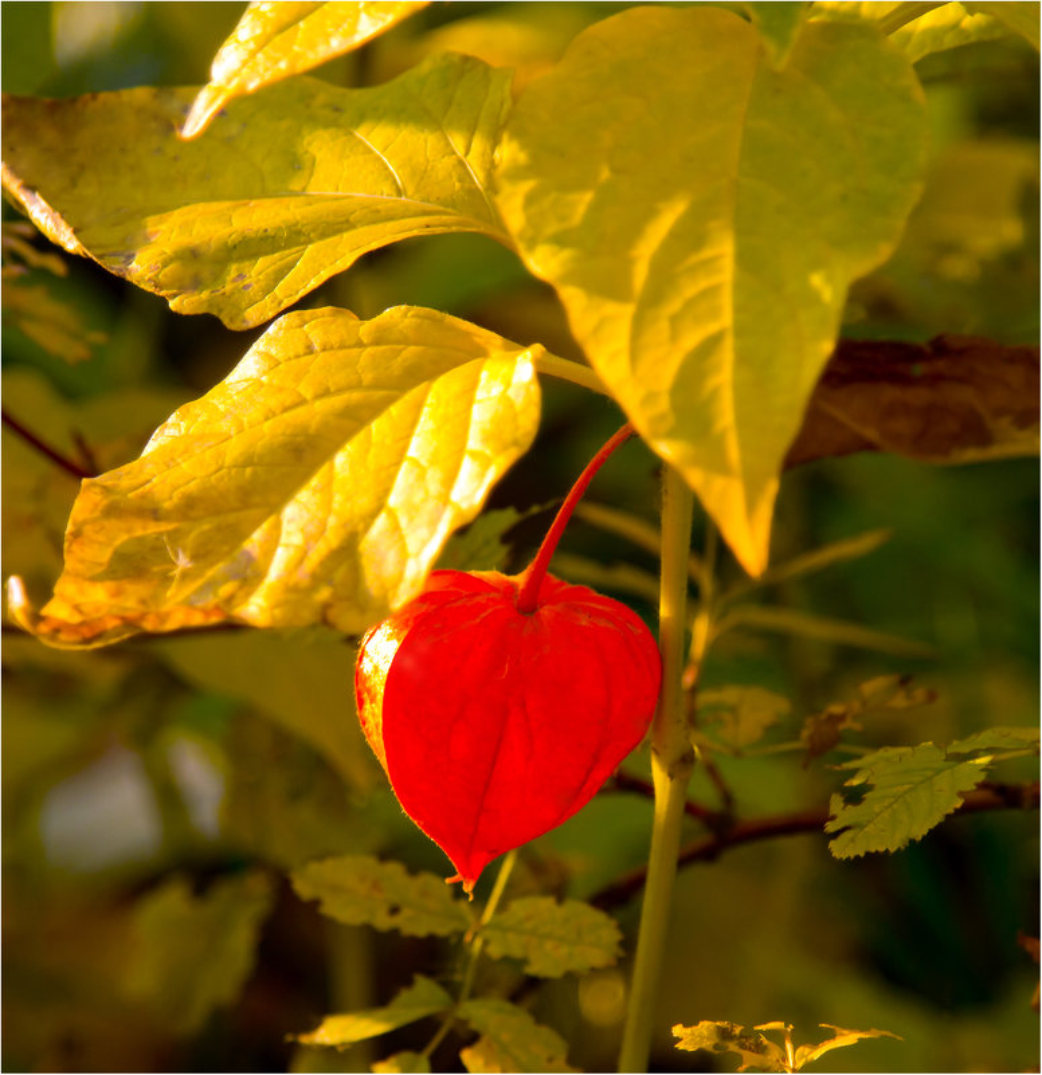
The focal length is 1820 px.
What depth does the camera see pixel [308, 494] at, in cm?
26 cm
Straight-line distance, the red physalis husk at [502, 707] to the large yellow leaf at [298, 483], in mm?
49 mm
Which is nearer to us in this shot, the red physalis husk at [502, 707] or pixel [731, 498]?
pixel [731, 498]
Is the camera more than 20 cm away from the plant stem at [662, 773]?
yes
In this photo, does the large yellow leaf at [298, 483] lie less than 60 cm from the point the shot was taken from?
yes
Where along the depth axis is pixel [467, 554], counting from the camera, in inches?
14 in
